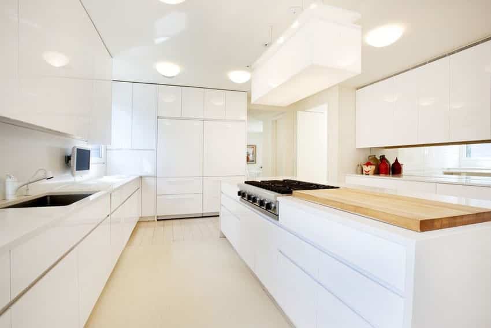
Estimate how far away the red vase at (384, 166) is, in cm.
400.4
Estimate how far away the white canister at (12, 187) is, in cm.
162.1
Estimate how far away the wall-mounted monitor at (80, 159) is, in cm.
282.2
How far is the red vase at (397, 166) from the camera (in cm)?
388.5
